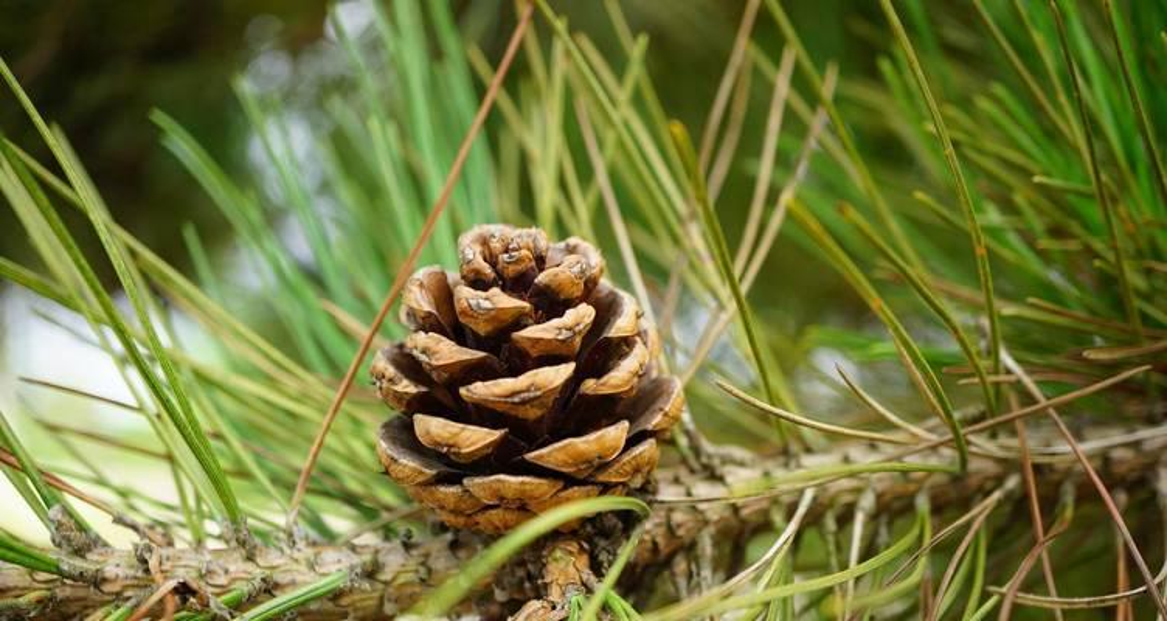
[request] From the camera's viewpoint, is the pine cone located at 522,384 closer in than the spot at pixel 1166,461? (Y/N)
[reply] Y
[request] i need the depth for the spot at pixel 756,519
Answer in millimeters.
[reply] I'd estimate 296 millimeters.
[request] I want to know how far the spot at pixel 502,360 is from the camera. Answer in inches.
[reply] The camera is 10.6 inches from the spot at pixel 502,360.
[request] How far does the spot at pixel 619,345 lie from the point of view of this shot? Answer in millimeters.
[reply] Maybe 267 millimeters.
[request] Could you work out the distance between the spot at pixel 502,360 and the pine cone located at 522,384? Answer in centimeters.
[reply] Close to 1.8 centimeters.
